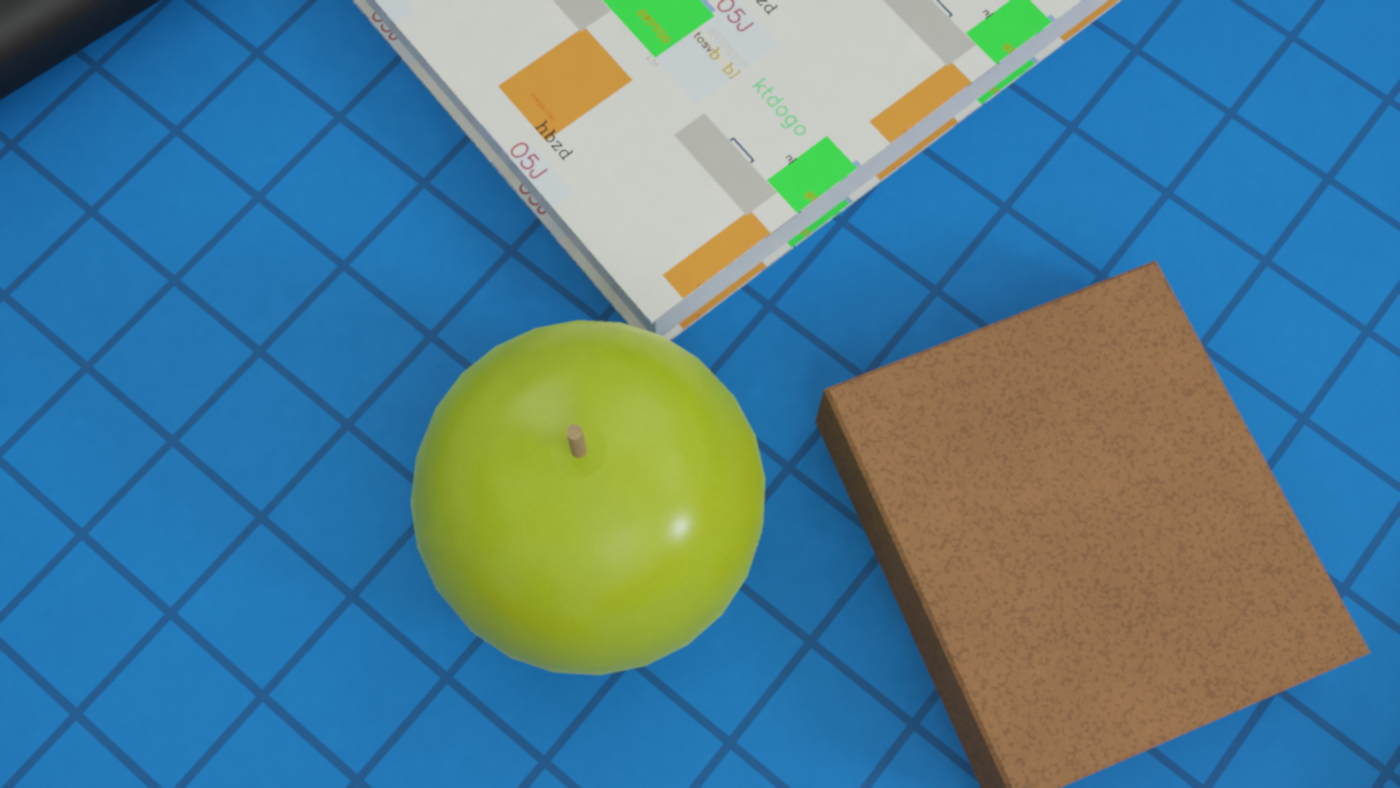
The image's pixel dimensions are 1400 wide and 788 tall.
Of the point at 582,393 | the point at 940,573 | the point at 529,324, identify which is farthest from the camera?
the point at 529,324

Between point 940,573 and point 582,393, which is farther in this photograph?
point 940,573

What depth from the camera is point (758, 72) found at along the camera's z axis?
312 millimetres

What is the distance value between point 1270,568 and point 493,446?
142mm

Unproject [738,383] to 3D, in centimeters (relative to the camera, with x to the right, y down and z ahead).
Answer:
(0.8, -0.2, 30.9)

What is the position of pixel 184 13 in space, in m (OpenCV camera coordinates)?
(-0.114, -0.084, 0.335)

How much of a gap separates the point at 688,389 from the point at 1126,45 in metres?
0.146

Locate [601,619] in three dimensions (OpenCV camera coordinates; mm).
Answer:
(-16, 37, 246)

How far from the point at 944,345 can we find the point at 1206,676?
7.6cm

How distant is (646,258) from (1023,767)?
0.388 feet

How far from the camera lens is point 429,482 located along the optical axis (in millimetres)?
253

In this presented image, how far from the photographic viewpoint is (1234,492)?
0.279 metres

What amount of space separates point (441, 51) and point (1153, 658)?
183 millimetres

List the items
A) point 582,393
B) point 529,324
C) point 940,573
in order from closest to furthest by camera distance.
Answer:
point 582,393 < point 940,573 < point 529,324

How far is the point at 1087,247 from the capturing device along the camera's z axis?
0.319 metres

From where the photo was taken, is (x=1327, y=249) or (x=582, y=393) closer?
(x=582, y=393)

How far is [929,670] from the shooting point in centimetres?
28.8

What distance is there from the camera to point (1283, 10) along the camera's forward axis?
1.108 ft

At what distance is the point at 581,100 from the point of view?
1.014ft

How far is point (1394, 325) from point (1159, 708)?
4.13 inches

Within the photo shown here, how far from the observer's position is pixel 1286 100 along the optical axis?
0.330 meters

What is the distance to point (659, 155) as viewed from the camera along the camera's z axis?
305 mm
